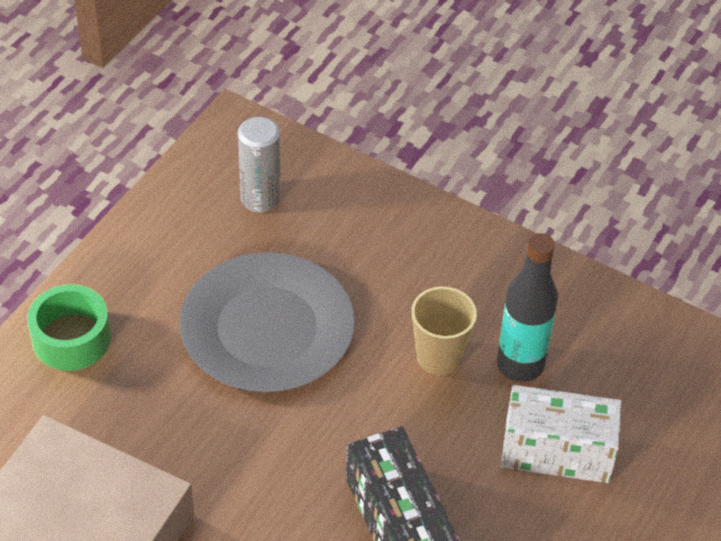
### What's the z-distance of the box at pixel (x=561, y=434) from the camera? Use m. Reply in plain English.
1.91 m, roughly.

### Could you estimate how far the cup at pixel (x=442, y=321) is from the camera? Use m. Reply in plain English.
Around 2.06 m.

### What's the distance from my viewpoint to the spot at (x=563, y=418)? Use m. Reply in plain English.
It's about 1.93 m away.

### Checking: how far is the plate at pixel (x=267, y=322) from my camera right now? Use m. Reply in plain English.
Roughly 2.09 m from the viewpoint.

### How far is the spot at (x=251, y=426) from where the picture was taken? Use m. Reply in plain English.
Close to 2.00 m.

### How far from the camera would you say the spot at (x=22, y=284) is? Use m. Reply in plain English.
3.30 m from the camera.

